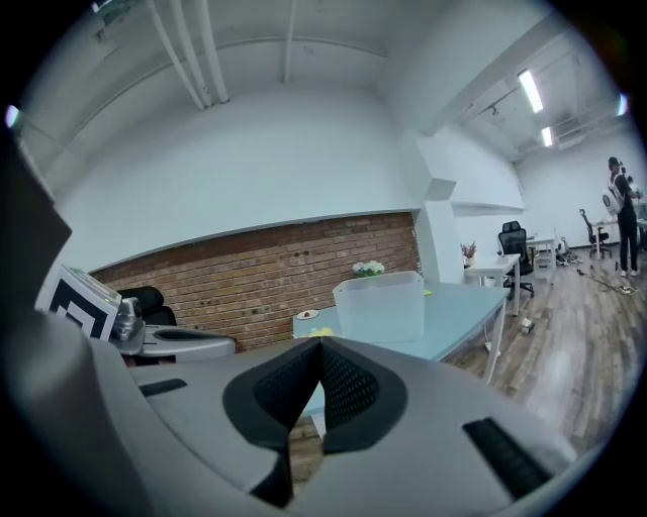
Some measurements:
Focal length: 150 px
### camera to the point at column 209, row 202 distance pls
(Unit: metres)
0.878m or so.

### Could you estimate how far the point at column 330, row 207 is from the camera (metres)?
It's roughly 1.036m from the lens.

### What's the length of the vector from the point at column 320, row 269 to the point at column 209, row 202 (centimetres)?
roughly 93.1cm

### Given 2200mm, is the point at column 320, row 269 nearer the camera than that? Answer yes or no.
yes

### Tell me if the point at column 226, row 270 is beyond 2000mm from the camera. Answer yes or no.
no

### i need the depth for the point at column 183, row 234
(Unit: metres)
That's 0.833m.

